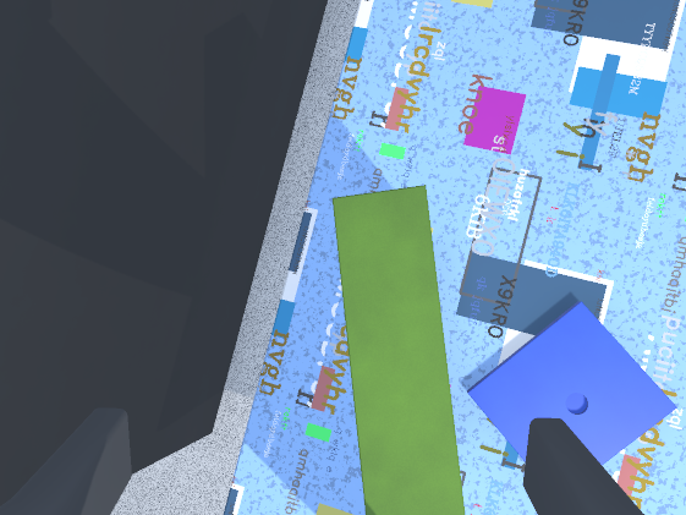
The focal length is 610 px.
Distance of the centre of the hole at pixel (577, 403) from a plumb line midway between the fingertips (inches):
5.8
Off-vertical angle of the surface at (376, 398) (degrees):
90
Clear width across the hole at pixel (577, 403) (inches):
0.7
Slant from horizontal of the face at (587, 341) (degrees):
0
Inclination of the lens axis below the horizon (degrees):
80
